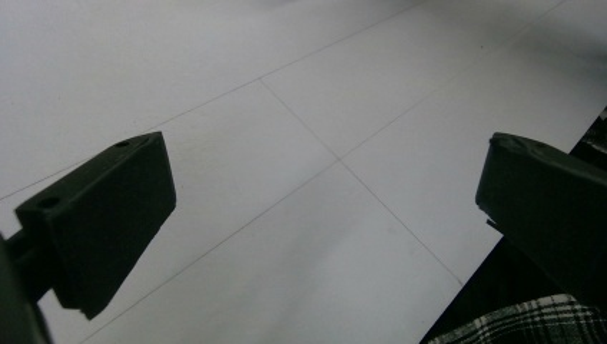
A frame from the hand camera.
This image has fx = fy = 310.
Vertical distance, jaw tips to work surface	8.7 cm
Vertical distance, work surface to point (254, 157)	0.0 cm
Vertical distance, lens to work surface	17.7 cm
